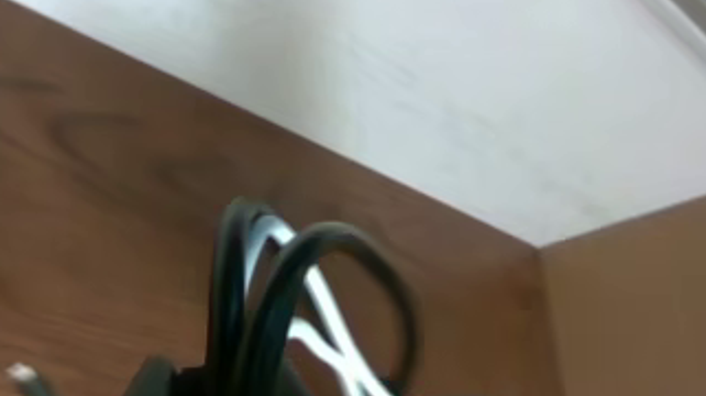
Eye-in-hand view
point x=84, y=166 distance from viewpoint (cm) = 58
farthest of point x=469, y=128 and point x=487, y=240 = point x=487, y=240
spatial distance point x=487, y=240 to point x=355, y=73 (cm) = 43
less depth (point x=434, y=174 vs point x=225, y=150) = point x=225, y=150
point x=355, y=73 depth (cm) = 71
